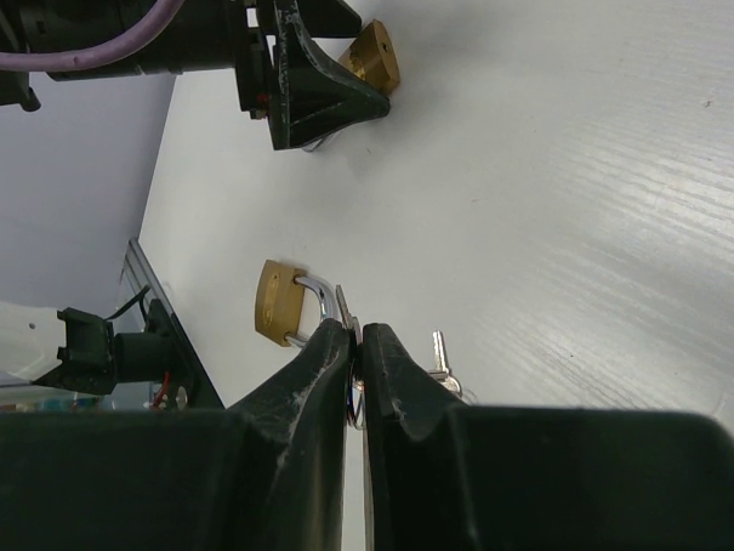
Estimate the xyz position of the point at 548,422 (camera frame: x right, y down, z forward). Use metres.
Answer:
(0.013, 0.010, 0.033)

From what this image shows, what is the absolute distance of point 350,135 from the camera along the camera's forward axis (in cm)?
36.8

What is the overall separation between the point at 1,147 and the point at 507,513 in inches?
33.04

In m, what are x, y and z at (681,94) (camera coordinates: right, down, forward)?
(0.132, -0.076, 0.197)

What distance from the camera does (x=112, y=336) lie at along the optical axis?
56.3cm

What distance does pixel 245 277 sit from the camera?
0.481 meters

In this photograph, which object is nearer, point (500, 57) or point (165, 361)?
point (500, 57)

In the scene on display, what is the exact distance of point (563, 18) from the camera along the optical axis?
0.785 ft

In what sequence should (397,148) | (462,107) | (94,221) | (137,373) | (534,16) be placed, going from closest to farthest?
(534,16)
(462,107)
(397,148)
(137,373)
(94,221)

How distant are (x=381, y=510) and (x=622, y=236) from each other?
0.633 feet

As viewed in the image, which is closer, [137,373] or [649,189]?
[649,189]

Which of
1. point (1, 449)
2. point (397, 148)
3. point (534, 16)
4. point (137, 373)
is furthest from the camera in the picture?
point (137, 373)

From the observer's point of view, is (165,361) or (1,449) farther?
(165,361)

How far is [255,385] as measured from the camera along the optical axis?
451 millimetres

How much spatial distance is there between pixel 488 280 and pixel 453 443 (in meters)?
0.238

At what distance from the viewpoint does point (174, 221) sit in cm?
65.8

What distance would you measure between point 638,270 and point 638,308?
17mm

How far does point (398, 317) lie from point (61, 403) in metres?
0.685

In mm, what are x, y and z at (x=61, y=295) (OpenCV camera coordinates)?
(-519, 34, 798)

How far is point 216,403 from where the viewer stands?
51.0 cm

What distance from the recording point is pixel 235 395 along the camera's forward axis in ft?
1.567

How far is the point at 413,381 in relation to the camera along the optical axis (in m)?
0.092
